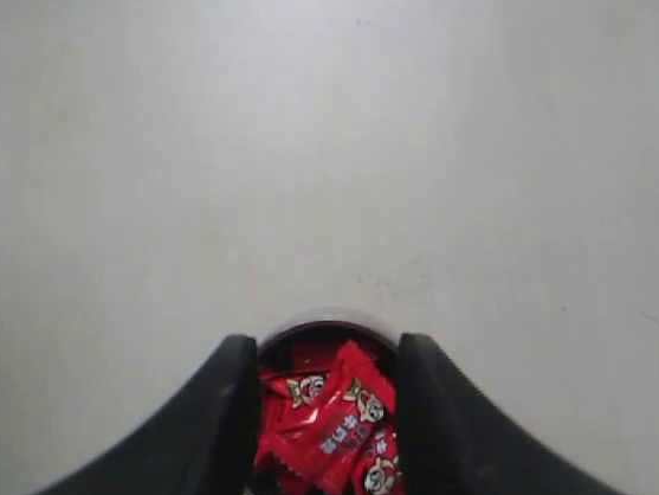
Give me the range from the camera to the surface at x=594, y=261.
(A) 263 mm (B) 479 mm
A
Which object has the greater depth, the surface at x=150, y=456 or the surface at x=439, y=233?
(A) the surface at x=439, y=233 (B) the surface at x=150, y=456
A
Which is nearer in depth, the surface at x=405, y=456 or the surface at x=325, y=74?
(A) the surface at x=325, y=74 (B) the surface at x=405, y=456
B
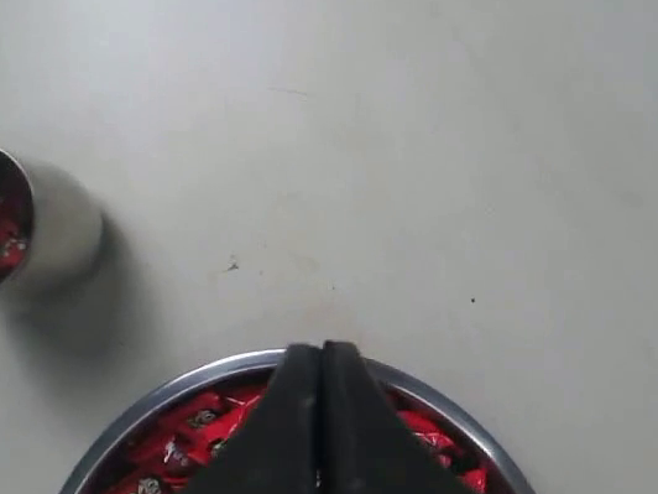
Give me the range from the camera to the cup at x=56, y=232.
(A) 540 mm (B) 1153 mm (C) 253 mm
C
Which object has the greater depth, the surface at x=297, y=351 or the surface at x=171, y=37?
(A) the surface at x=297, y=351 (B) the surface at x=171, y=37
B
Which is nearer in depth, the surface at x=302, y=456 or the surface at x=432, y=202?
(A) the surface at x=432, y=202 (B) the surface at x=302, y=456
B
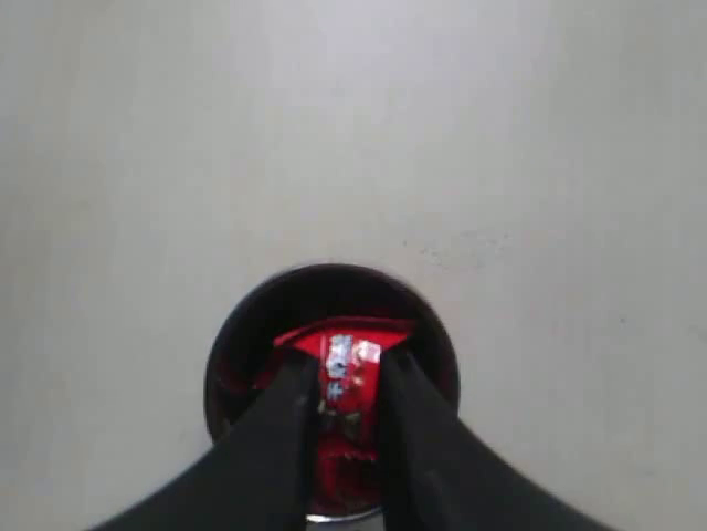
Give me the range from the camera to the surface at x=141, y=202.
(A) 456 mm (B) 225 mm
B
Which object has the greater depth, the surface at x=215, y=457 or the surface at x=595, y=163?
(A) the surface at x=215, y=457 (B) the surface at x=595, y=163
B
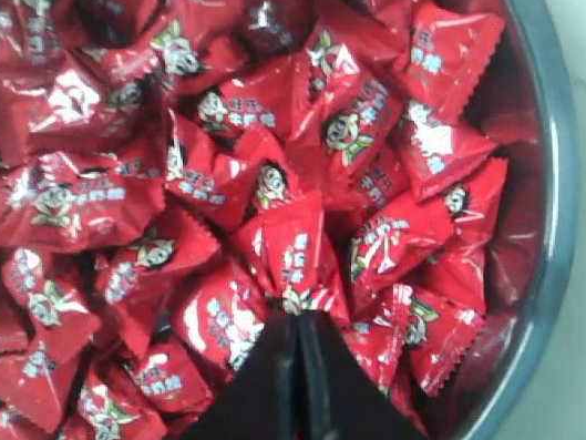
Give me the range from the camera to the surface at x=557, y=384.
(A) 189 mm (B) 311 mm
A
